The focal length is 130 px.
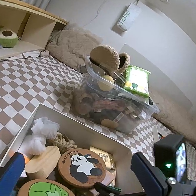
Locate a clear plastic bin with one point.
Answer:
[111,103]

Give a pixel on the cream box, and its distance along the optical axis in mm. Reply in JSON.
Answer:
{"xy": [99, 135], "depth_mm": 293}

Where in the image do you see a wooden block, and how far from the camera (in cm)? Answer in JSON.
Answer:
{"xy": [41, 161], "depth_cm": 19.0}

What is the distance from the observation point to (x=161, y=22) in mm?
1055

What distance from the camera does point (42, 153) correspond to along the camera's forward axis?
21.3 cm

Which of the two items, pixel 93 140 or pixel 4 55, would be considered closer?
pixel 93 140

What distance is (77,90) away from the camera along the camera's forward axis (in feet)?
1.762

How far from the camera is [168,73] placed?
4.150ft

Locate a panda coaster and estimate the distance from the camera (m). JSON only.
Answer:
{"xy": [81, 168], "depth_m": 0.214}

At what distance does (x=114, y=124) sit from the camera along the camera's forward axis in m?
0.577

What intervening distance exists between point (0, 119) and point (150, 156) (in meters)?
0.647

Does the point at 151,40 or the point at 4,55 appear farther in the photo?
the point at 151,40

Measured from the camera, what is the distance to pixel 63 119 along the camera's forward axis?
0.874 ft

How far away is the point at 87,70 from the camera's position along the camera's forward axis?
452 millimetres

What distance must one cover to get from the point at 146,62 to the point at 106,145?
1164mm

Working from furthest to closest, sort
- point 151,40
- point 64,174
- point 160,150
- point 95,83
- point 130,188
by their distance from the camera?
point 151,40, point 95,83, point 130,188, point 64,174, point 160,150

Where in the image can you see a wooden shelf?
(15, 45)

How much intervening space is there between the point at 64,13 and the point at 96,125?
1.164 m

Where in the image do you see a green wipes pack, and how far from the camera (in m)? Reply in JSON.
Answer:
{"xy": [137, 80], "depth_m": 0.503}

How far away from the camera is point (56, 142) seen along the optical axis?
0.247 metres

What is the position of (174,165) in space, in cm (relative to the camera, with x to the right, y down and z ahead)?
(8.8, 6.7, 10.9)

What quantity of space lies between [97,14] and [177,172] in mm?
1331

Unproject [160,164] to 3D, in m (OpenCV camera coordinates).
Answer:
(0.075, 0.071, 0.120)
